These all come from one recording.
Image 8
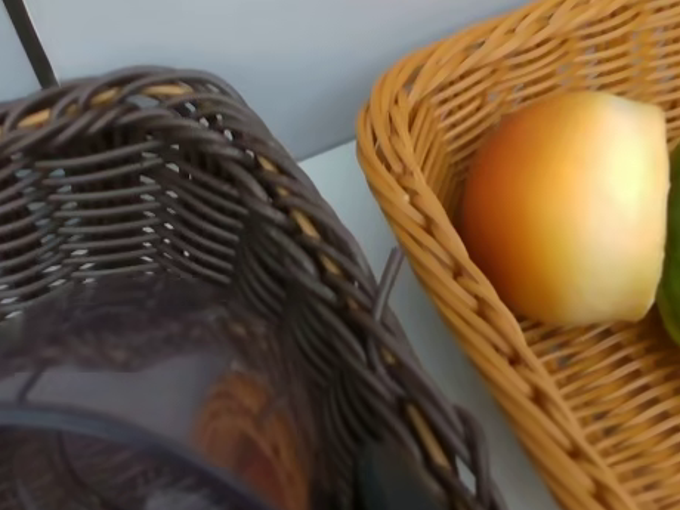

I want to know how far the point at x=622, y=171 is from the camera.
Approximately 23.2 cm
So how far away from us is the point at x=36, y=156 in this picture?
Approximately 23.5 cm
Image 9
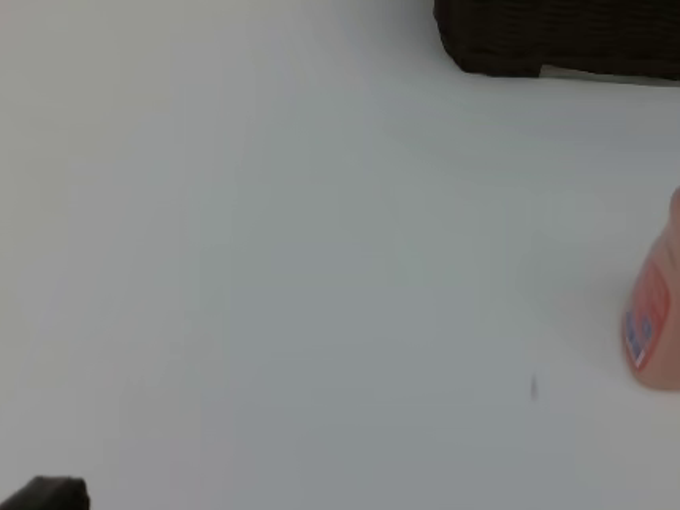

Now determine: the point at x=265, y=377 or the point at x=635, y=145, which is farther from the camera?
The point at x=635, y=145
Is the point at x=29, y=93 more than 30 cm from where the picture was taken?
Yes
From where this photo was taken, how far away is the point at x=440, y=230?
Approximately 46.4 cm
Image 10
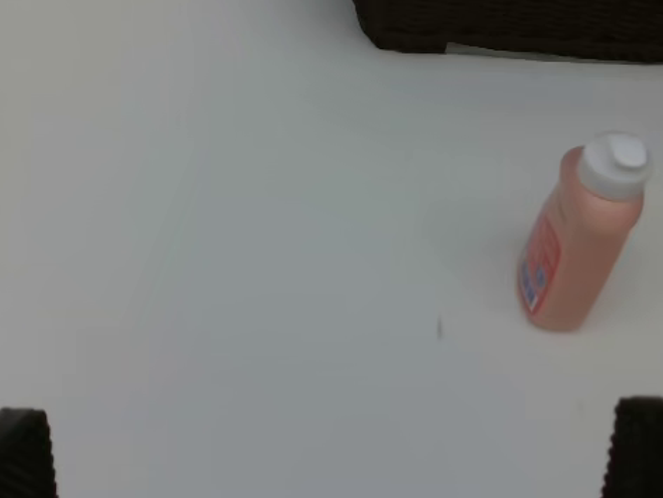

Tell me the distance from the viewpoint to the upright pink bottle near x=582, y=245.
Approximately 35.6 cm
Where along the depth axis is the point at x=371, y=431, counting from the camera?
Approximately 38.4 cm
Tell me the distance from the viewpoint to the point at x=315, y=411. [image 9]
Approximately 40.4 cm
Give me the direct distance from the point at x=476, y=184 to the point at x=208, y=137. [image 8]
Approximately 7.7 cm
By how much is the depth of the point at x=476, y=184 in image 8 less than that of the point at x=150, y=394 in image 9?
15.7 cm
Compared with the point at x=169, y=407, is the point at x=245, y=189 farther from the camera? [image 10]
Yes
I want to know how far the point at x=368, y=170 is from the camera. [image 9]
Approximately 49.0 cm
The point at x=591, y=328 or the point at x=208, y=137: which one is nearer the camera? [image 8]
The point at x=208, y=137
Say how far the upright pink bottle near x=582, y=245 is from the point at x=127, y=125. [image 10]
Approximately 26.5 cm
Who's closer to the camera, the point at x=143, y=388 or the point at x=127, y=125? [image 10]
The point at x=143, y=388
